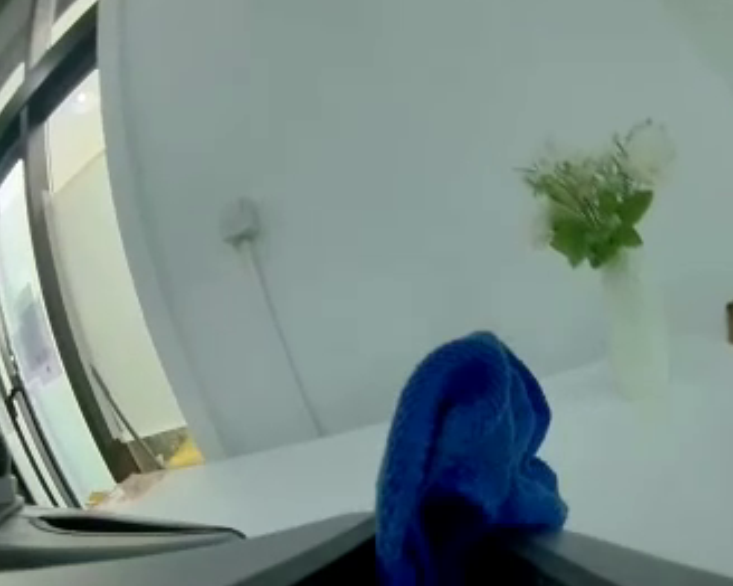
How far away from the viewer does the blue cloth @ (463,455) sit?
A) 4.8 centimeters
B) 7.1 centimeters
B)
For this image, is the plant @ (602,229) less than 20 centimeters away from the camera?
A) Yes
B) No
B)
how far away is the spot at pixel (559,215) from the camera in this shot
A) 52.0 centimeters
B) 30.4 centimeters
B)
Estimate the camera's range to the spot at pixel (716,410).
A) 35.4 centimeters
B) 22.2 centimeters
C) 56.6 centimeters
B)
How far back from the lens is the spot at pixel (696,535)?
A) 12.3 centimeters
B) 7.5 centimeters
A)
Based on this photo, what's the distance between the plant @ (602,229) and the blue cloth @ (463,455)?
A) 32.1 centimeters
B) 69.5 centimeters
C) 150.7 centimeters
A)
